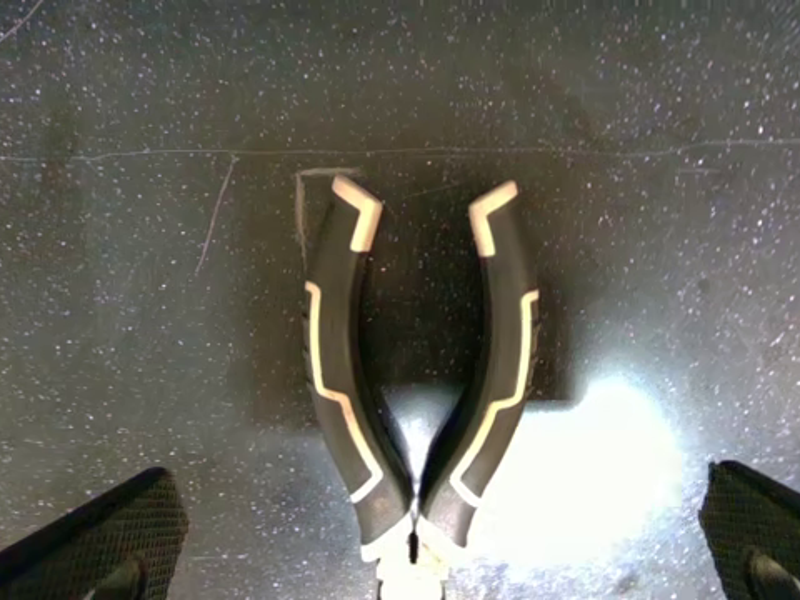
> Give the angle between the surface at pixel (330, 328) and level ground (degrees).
~7°.
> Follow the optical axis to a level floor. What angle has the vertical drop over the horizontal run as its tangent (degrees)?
~82°.
